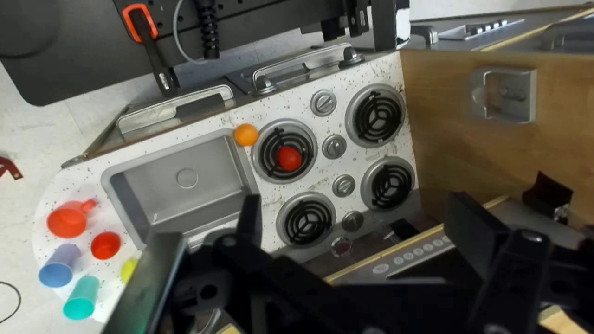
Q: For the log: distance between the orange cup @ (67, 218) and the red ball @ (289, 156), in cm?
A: 37.9 cm.
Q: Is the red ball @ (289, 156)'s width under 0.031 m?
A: No.
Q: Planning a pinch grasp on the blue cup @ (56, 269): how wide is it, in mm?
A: 46 mm.
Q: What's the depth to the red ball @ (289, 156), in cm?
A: 62.8 cm.
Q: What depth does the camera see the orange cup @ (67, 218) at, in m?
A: 0.546 m.
